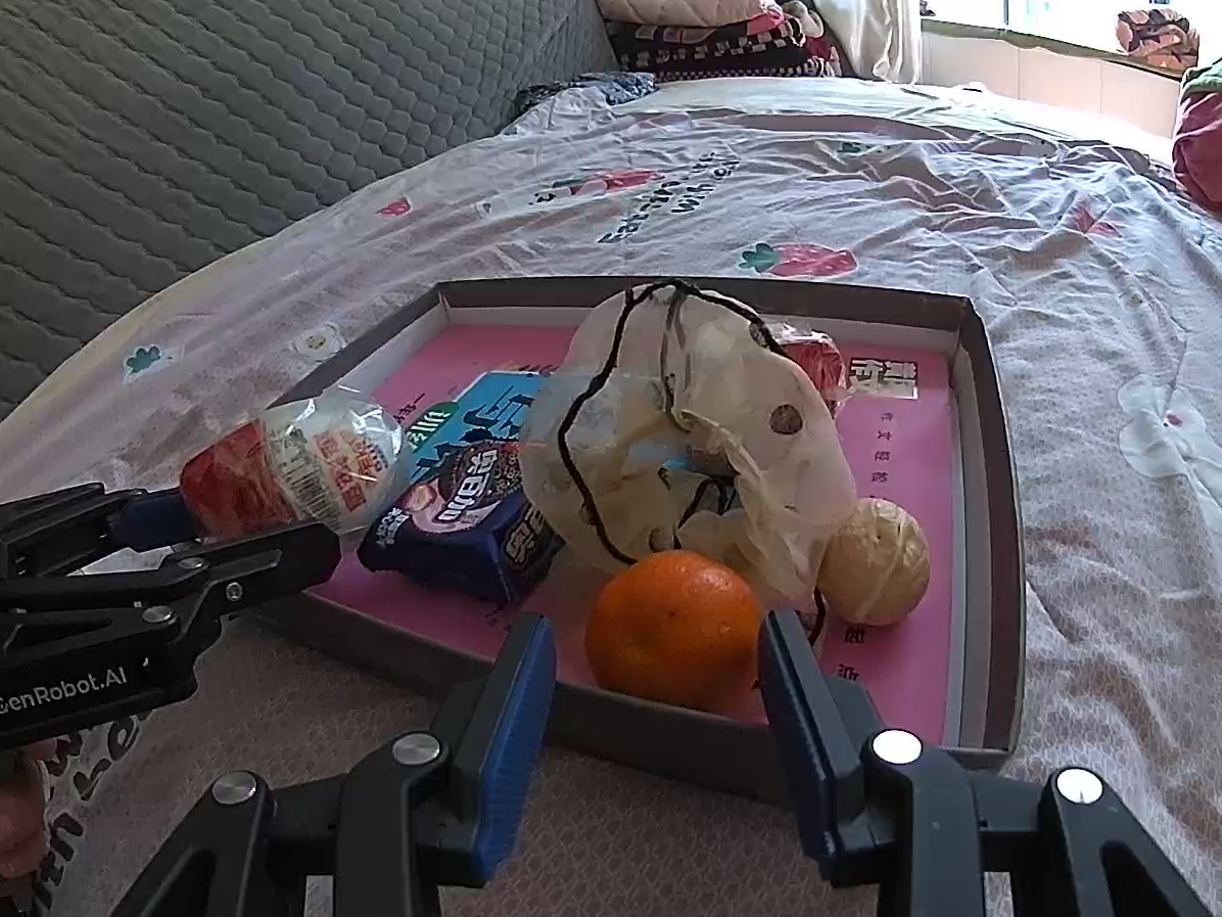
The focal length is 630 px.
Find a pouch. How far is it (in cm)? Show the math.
Position in the image: (699, 427)
Edges: (545, 381), (852, 517)
Apparent size = √((852 − 545)² + (517 − 381)²) = 336 px
Real size ≈ 8.9 cm
Depth = focal length × real size ÷ apparent size = 630 × 8.9 ÷ 336 = 16.7 cm
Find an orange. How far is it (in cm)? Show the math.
Position in the image: (673, 632)
Edges: (661, 702), (689, 551)
Apparent size = √((689 − 661)² + (702 − 551)²) = 154 px
Real size ≈ 3.3 cm
Depth = focal length × real size ÷ apparent size = 630 × 3.3 ÷ 154 = 13.5 cm
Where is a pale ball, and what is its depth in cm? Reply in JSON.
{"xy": [878, 560], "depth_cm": 14.6}
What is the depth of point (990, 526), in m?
0.167
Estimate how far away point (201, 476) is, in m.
0.158
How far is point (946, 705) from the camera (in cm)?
13.6
